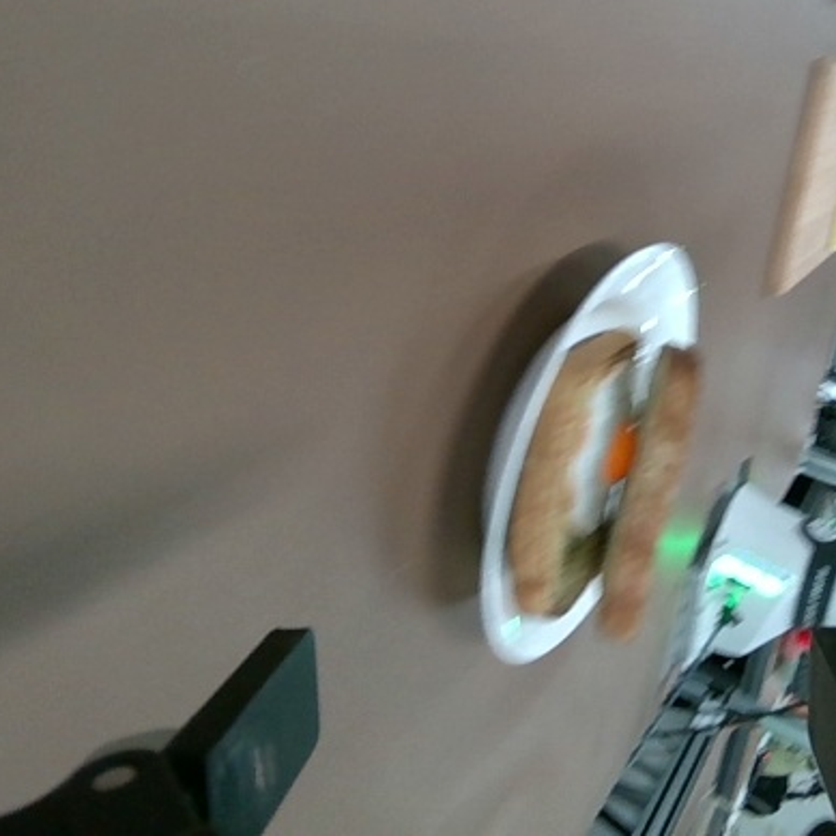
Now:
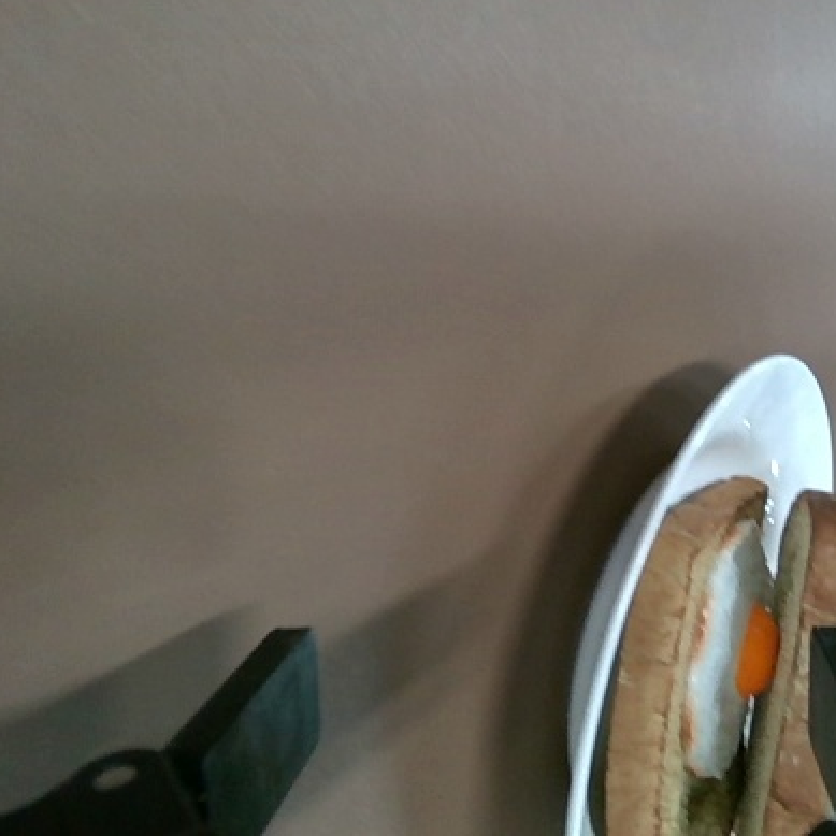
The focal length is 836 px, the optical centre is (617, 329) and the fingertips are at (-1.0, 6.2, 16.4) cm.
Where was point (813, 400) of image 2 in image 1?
[684, 275]
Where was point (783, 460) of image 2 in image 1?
[655, 319]
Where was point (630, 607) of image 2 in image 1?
[535, 416]
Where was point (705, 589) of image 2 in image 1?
[588, 407]
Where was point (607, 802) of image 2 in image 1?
[510, 548]
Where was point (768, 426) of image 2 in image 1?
[646, 293]
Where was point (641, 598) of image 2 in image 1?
[545, 410]
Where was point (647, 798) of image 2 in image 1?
[533, 544]
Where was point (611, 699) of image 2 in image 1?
[517, 478]
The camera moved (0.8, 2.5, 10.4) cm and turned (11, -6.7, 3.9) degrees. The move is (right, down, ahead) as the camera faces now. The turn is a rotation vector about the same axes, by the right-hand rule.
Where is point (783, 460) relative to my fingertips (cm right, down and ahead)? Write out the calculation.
In image 1: (655, 319)
Lens distortion: small
Without the rotation = (655, 319) rotated by (-11, 6.7, -3.9) degrees = (760, 476)
Parallax in x = 760 - 783 = -23 px
Pixels from centre = 760 - 617 = 143 px
Depth = (focal length * move right - pixels from centre * move ahead) / parallax = (836 * 0.8 - 143 * 10.4) / (-23) = (668.8 - 1487.2) / (-23) = -818.4 / (-23) = 35.6 cm
Right of the camera = (x - centre x) * depth / focal length = (783 - 617) * 35.6 / 836 = 7.1 cm
Down from the camera = (y - centre y) * depth / focal length = (460 - 329) * 35.6 / 836 = 5.6 cm
Offset = (right, down, depth) - fingertips = (7.1, 5.6, 35.6) - (-1.0, 6.2, 16.4) = (8.1, -0.6, 19.2) cm
Between the fingers? no
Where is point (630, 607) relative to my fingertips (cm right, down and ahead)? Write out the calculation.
In image 1: (535, 416)
Lens distortion: small
Without the rotation = (535, 416) rotated by (-11, 6.7, -3.9) degrees = (644, 585)
Parallax in y = 585 - 607 = -22 px
Pixels from centre = 585 - 329 = 256 px
Depth = (focal length * move down - pixels from centre * move ahead) / parallax = (836 * 2.5 - 256 * 10.4) / (-22) = (2090 - 2662.4) / (-22) = -572.4 / (-22) = 26.0 cm
Right of the camera = (x - centre x) * depth / focal length = (630 - 617) * 26.0 / 836 = 0.4 cm
Down from the camera = (y - centre y) * depth / focal length = (607 - 329) * 26.0 / 836 = 8.6 cm
Offset = (right, down, depth) - fingertips = (0.4, 8.6, 26.0) - (-1.0, 6.2, 16.4) = (1.4, 2.4, 9.6) cm
Between the fingers? no
